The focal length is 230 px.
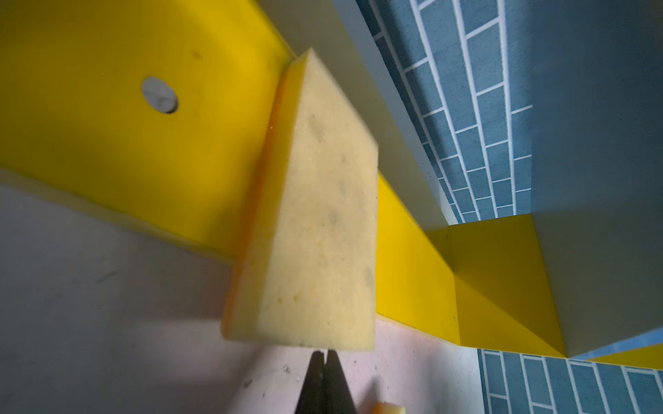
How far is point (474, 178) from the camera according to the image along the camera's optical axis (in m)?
0.539

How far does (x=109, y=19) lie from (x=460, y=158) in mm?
558

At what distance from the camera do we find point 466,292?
1.299ft

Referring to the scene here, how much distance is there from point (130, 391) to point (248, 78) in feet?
0.363

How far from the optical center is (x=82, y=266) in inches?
2.40

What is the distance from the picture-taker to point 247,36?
0.103 metres

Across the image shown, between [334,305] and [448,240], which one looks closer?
[334,305]

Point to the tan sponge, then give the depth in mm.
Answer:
(315, 215), 90 mm

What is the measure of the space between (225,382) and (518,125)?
538 millimetres

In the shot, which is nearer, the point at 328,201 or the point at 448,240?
the point at 328,201

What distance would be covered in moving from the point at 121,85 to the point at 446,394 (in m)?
0.417

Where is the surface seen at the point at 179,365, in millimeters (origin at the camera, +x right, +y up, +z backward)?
(-46, -42, -75)

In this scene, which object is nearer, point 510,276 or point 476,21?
point 476,21

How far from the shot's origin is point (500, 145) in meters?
0.447

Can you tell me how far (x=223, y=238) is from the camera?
0.263ft

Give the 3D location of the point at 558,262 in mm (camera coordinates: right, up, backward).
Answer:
(287, -41, -282)

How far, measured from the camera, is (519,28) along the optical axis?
11.30 inches

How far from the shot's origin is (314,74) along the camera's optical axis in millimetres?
104
